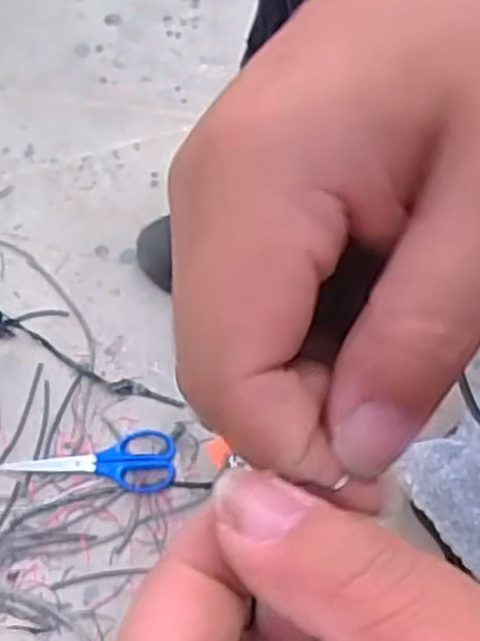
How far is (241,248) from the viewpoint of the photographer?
14.0cm

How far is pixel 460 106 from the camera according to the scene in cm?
14.8

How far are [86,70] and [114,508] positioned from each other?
504 mm

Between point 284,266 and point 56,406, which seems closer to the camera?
point 284,266

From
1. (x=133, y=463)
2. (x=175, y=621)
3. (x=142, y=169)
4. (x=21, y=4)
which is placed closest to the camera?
(x=175, y=621)

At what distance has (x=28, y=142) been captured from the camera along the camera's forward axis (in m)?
0.90

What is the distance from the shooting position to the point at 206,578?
131 mm

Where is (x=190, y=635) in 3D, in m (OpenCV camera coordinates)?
(-0.008, 0.051, 0.125)

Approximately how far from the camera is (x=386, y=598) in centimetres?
11.9

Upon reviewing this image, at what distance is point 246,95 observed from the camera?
5.94 inches

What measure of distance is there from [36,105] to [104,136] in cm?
9.2

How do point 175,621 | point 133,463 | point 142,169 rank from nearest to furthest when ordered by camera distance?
point 175,621
point 133,463
point 142,169

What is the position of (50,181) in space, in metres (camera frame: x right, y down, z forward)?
(-0.207, -0.149, 0.882)

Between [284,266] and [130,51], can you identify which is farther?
[130,51]

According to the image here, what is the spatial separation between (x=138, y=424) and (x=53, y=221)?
0.815 feet

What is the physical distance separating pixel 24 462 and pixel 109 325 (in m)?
0.16

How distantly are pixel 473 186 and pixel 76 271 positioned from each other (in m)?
0.72

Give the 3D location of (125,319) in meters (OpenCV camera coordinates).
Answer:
(-0.116, 0.000, 0.805)

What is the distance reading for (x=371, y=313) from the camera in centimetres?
14.9

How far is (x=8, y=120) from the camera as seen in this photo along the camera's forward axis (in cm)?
90.8

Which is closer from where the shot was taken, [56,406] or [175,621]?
[175,621]

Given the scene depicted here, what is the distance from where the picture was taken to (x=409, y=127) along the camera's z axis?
0.14 metres
